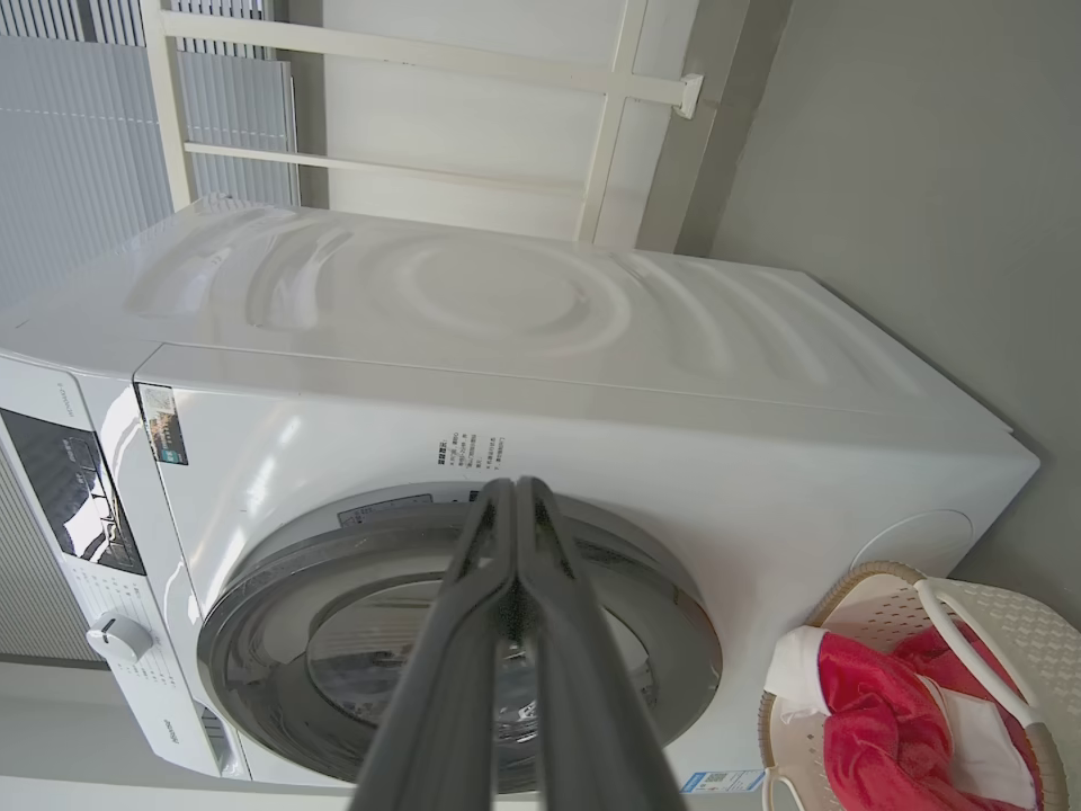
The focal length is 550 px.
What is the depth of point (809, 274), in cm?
77.7
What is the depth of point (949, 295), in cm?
54.3
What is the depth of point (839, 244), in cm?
72.2
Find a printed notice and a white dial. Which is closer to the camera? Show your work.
Printed notice: pixel (471, 452), depth: about 41.0 cm
White dial: pixel (121, 640), depth: about 52.8 cm
Depths: 41.0 < 52.8
Answer: printed notice
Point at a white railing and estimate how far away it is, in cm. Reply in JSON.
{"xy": [485, 65], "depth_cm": 106.4}
